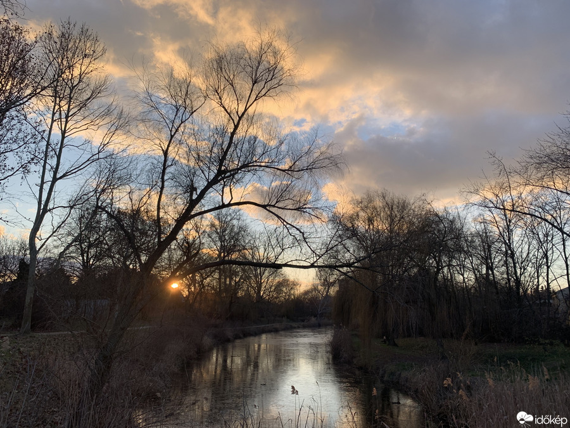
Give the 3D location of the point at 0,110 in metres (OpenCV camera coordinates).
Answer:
(-5.02, -1.83, 6.79)

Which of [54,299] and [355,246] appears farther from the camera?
[355,246]

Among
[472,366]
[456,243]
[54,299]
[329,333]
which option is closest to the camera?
[54,299]

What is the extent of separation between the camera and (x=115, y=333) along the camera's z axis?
764 cm

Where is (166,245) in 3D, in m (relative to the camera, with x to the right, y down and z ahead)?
(-2.77, 0.74, 9.00)

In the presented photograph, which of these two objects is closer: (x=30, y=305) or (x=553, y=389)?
(x=553, y=389)

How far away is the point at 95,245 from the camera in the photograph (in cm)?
1203

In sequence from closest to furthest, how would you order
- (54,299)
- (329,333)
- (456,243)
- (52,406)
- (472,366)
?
(52,406)
(54,299)
(472,366)
(456,243)
(329,333)

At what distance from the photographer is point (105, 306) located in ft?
29.7

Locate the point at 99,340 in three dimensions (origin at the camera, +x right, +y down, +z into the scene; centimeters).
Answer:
(-360, 246, 746)

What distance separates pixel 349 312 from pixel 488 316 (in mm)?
7793

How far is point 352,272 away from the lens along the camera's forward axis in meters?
8.81

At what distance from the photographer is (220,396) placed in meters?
12.9

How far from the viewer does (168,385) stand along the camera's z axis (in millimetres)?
12475

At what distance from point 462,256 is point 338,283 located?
7303 millimetres

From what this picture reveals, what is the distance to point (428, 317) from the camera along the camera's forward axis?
18577 mm

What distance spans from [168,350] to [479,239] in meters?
19.6

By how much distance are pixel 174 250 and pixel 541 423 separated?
1393 cm

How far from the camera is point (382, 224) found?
20.0 meters

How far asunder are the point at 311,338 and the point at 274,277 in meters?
20.2

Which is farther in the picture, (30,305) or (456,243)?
(456,243)

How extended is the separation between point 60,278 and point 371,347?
52.0 ft

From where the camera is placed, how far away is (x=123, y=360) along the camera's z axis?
775cm
